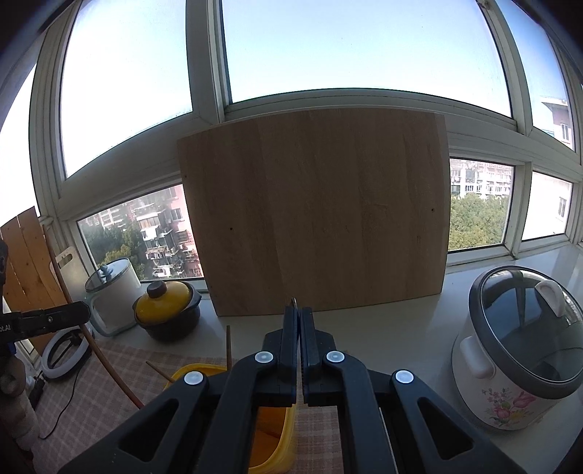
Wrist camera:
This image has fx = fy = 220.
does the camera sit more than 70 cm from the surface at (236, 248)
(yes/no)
no
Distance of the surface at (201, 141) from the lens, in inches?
14.6 in
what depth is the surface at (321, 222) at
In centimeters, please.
41.8 cm
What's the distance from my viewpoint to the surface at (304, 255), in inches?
17.5 in
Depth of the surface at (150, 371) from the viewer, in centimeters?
35.5 cm
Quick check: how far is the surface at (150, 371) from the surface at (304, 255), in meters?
0.416 m
